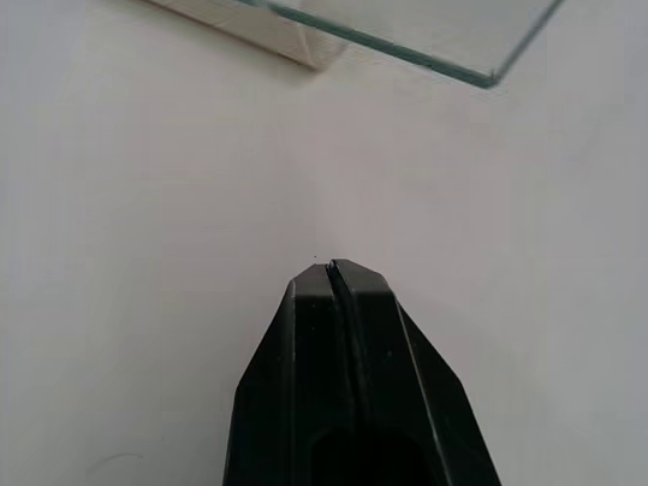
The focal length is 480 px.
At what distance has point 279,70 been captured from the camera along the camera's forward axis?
5.92 inches

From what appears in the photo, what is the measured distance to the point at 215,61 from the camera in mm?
156

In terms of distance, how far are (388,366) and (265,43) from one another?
0.411 ft

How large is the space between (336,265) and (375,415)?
4.1 centimetres

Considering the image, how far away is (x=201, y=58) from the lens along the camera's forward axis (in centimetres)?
15.8

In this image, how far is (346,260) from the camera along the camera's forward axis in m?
0.104

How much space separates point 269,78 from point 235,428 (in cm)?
11.7

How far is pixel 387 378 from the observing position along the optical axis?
2.47 inches

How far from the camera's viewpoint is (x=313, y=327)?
6.9 cm

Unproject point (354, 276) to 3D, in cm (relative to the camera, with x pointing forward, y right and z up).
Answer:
(8.6, 0.5, -0.6)

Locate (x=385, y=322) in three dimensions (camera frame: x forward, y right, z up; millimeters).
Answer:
(69, 9, -12)

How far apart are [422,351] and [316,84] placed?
0.099 m

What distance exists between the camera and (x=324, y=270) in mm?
95

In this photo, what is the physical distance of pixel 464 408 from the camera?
6.4 centimetres

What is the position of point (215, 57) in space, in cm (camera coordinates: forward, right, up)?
(15.7, -3.6, 6.2)

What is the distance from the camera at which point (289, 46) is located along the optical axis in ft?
0.491
